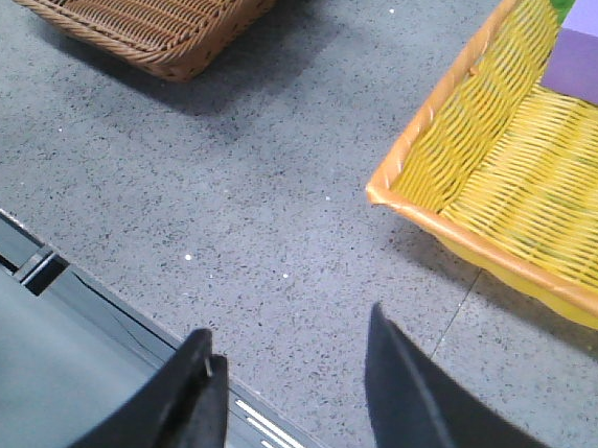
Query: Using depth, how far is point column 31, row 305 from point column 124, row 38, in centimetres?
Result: About 111.1cm.
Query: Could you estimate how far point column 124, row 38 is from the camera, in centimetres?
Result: About 40.6cm.
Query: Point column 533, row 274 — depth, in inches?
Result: About 10.6in.
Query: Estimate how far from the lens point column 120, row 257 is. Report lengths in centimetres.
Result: About 37.5cm.
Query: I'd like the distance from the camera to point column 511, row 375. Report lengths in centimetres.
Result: About 31.7cm.
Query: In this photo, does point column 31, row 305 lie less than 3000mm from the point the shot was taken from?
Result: Yep.
